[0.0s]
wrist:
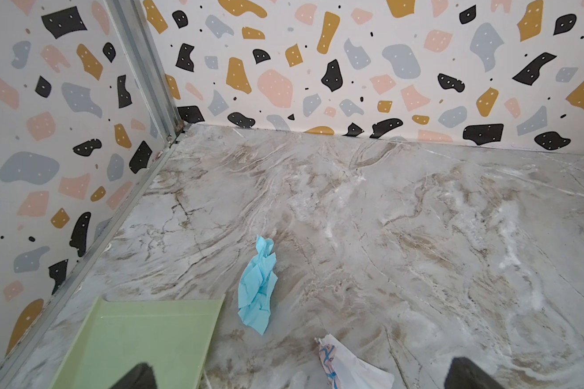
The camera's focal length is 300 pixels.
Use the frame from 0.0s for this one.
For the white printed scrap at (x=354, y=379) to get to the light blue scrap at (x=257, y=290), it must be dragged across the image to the left.
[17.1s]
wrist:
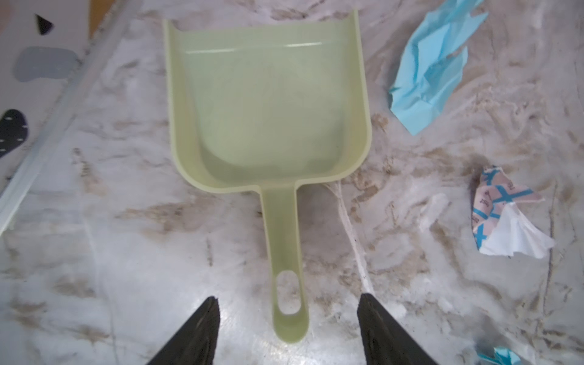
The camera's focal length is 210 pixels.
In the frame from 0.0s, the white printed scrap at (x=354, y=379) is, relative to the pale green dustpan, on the right.
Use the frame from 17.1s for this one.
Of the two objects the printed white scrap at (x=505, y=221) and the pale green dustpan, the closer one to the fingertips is the pale green dustpan.
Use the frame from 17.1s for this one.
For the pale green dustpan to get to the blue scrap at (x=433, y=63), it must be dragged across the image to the right.
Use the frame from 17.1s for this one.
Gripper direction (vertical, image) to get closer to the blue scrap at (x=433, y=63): up.
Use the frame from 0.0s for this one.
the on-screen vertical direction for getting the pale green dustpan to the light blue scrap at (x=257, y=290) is up
